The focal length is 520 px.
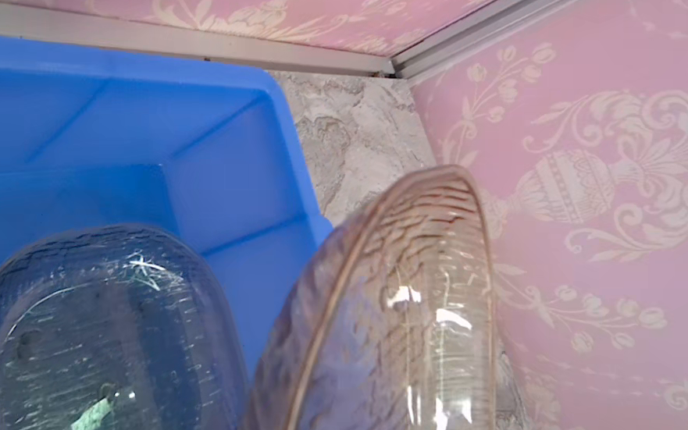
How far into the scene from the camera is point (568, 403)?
70.9 centimetres

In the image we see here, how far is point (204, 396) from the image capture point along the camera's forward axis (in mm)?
281

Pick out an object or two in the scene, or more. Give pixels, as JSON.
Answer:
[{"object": "clear plate", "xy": [92, 387]}]

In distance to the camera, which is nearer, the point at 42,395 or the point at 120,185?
the point at 42,395

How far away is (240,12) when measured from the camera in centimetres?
40.7

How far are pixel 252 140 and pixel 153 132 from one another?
0.05 m

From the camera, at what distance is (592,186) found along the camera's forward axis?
66.0 centimetres

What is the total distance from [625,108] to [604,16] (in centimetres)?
9.6

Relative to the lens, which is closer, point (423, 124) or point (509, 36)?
point (509, 36)

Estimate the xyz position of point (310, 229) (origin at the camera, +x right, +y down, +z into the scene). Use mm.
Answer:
(-19, 6, 267)

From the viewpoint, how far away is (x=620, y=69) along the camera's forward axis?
62.9 centimetres

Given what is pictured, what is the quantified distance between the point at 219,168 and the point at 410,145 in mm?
370

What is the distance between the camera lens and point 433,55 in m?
0.70

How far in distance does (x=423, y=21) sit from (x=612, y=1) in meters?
0.20

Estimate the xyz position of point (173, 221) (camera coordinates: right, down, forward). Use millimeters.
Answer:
(-105, 3, 309)

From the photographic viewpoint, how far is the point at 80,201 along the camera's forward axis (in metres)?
0.26

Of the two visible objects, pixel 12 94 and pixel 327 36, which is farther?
pixel 327 36

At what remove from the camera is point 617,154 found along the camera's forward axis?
644 mm
